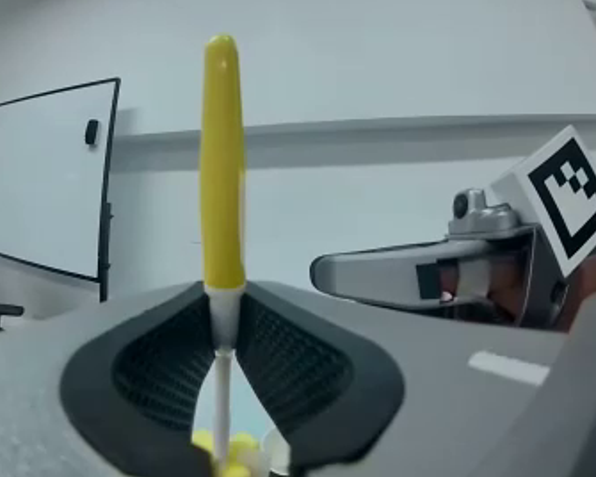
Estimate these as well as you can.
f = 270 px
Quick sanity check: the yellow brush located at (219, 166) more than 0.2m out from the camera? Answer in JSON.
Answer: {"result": false}
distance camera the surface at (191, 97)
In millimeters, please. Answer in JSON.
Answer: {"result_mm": 1035}
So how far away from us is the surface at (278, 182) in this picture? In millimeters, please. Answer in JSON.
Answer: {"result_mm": 1245}
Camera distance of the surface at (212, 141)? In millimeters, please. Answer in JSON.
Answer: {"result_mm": 78}
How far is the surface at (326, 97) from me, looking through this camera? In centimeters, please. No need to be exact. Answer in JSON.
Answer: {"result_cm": 105}
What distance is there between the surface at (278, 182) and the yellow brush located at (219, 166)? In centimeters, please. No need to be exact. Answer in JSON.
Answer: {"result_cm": 119}
